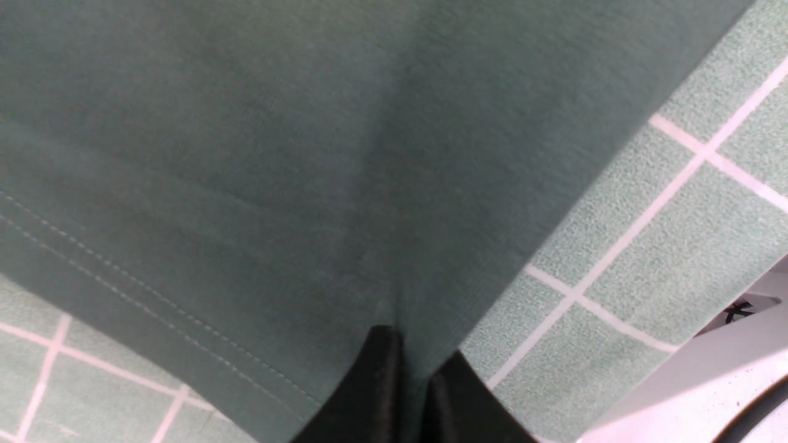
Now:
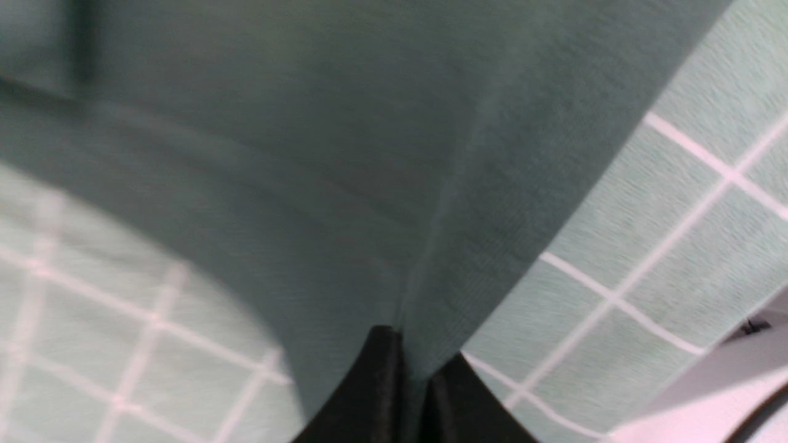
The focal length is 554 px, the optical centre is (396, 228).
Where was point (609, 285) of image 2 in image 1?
[569, 281]
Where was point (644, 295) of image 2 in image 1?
[610, 290]
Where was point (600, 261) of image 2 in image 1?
[558, 255]
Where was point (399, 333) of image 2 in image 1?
on the gripper
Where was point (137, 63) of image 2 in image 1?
out of view
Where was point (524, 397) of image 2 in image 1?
hidden
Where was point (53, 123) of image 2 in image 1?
out of view
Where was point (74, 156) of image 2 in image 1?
out of view
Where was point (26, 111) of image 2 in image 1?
out of view
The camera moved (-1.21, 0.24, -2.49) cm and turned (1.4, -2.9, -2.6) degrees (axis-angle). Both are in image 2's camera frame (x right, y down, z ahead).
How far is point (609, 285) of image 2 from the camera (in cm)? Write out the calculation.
In image 1: (569, 281)
Lens distortion: small
With the camera's turn undone = (569, 281) rotated by (-1.4, 2.9, 2.6) degrees = (598, 304)
Shift in y = 304 − 285 = 19 px
Pixels from centre = 304 − 228 = 76 px
Depth = (focal length × move down − pixels from centre × move ahead) / shift = (554 × 0.24 − 76 × (-2.49)) / 19 = (132.96 − (-189.24)) / 19 = 322.2 / 19 = 17.0 cm
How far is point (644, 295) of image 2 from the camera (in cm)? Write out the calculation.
In image 1: (610, 290)
Lens distortion: small
With the camera's turn undone = (610, 290) rotated by (-1.4, 2.9, 2.6) degrees = (640, 316)
Shift in y = 316 − 295 = 21 px
Pixels from centre = 316 − 228 = 88 px
Depth = (focal length × move down − pixels from centre × move ahead) / shift = (554 × 0.24 − 88 × (-2.49)) / 21 = (132.96 − (-219.12)) / 21 = 352.08 / 21 = 16.8 cm
